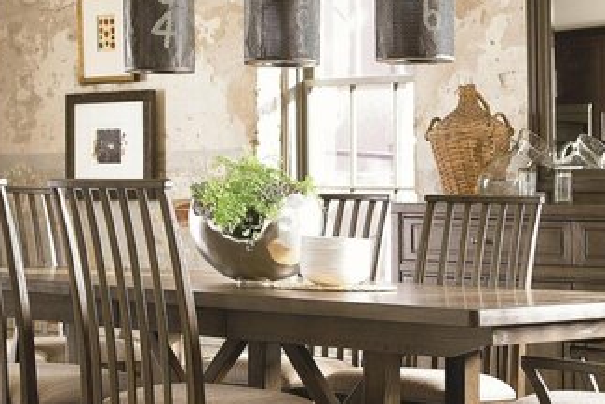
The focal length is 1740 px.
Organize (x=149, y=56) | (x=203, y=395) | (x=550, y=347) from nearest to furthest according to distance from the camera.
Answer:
(x=203, y=395) → (x=149, y=56) → (x=550, y=347)

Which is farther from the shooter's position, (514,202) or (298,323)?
(514,202)

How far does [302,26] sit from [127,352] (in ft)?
3.67

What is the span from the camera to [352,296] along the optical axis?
438 cm

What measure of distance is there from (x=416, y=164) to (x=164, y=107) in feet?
5.15

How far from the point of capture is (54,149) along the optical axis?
29.0 feet

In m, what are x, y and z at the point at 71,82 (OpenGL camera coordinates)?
(-1.16, 0.60, -8.80)

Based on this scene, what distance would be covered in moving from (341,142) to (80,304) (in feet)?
11.6

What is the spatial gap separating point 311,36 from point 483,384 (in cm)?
108

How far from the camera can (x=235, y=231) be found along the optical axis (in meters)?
4.88

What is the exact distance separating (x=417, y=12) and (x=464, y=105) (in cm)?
238

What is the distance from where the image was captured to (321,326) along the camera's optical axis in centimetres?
438

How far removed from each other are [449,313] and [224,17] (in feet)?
14.4

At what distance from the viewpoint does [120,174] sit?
8497 mm

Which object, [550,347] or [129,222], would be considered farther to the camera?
[550,347]

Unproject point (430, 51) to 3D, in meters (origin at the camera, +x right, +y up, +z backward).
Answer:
(0.34, 0.39, -4.57)

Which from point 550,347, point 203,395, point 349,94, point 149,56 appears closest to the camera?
point 203,395

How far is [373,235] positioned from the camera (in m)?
6.27

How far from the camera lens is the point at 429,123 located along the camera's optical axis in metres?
7.20

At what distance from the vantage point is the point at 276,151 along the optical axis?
7.99m

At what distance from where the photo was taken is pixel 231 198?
190 inches

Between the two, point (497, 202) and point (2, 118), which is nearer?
point (497, 202)

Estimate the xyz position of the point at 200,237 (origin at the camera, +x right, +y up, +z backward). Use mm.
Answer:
(-291, -101, -4952)
